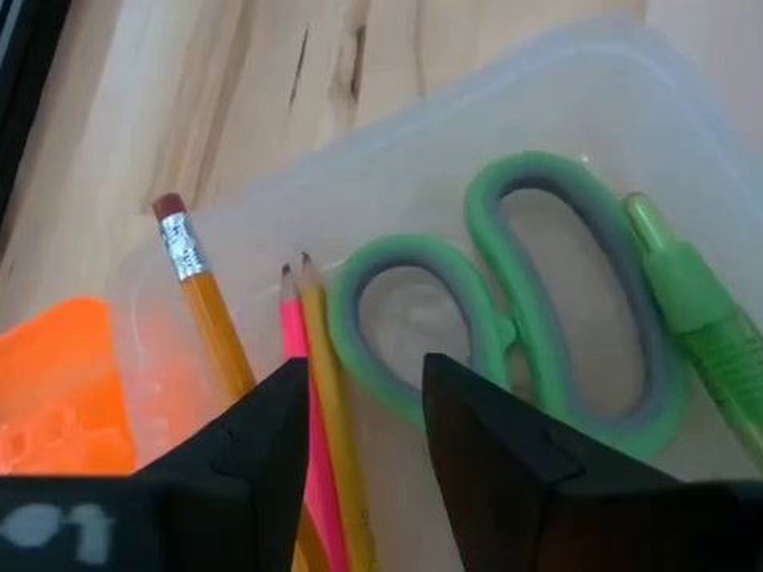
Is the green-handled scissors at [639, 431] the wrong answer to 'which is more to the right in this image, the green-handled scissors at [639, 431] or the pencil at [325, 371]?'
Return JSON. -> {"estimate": "no"}
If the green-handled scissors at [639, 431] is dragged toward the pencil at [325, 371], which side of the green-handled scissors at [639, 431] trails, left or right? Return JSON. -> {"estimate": "right"}
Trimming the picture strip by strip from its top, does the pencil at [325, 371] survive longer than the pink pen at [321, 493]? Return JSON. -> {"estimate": "no"}
